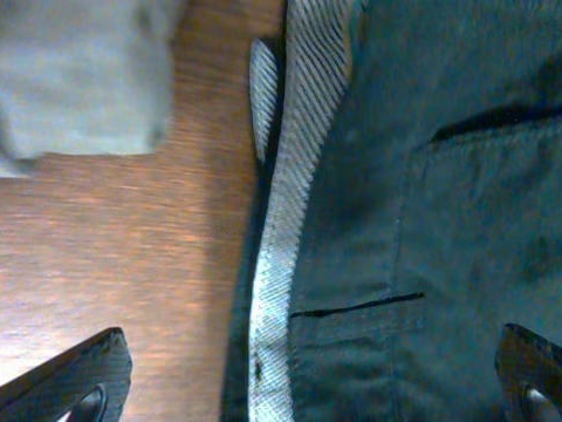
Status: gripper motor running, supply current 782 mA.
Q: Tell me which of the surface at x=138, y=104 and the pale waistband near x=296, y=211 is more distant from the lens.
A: the pale waistband near x=296, y=211
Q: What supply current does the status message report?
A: The reported supply current is 782 mA.
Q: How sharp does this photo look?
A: It looks soft and slightly blurry, with little fine detail.
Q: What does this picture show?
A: It shows a dark green garment with a pale grey waistband lying on a wooden surface, seen between two black gripper fingers.
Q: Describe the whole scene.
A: A dark green garment with a pale grey band along its edge lies on a brown wooden surface. A light grey item sits in the top left corner. Black gripper fingers show in the two bottom corners.
